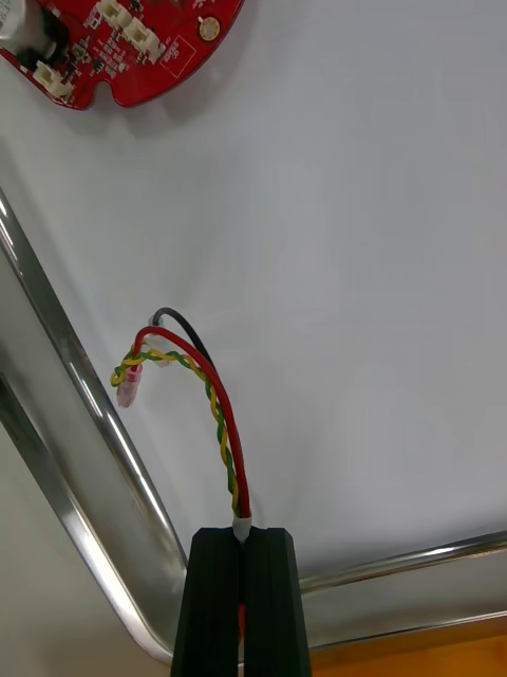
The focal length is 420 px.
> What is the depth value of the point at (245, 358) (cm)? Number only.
16.3
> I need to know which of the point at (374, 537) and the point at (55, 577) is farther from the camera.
point at (55, 577)
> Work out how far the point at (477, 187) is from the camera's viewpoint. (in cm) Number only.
13.7
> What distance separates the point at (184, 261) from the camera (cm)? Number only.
15.4
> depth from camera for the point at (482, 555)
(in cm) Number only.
17.0
